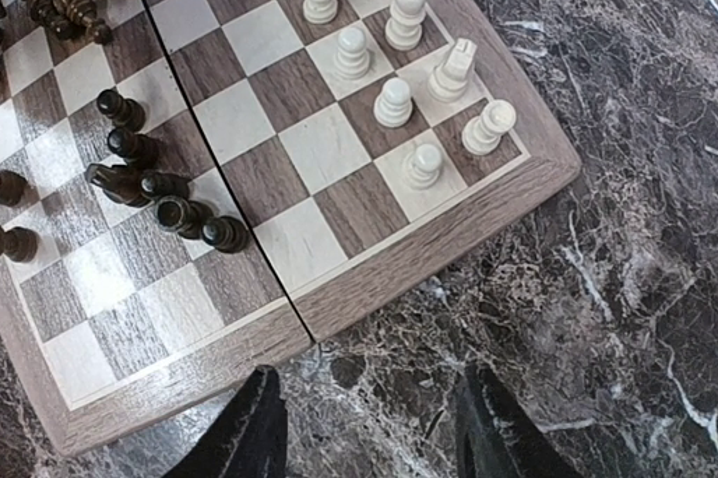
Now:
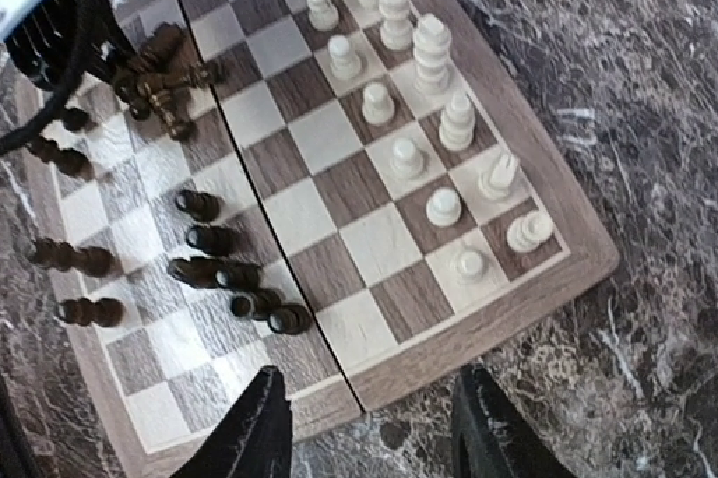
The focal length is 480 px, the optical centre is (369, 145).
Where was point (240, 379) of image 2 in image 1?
[170, 310]
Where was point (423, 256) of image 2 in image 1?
[372, 160]
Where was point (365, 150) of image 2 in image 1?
[306, 49]
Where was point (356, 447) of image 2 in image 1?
[306, 389]
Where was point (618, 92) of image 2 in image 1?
[566, 8]
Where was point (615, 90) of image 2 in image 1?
[563, 6]
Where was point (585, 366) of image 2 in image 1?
[551, 286]
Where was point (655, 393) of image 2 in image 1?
[625, 314]
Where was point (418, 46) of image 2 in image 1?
out of view
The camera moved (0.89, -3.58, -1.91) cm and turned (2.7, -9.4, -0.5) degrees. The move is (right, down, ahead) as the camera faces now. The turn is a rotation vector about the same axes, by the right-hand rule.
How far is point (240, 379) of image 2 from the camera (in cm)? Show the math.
In image 1: (170, 310)
Lens distortion: too large to triangulate
Depth ≈ 20.9 cm
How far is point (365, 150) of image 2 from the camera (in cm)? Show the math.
In image 1: (306, 49)
Lens distortion: small
Without the rotation = (306, 49) rotated by (-2.7, 9.4, 0.5) degrees = (386, 73)
Disparity in y = 73 - 150 = -77 px
Pixels from centre = 73 - 145 = -72 px
Depth = (focal length · move down - pixels from centre · move ahead) / disparity = (480 · (-3.58) - (-72) · (-1.91)) / (-77) = (-1718.4 - 137.52) / (-77) = -1855.92 / (-77) = 24.1 cm
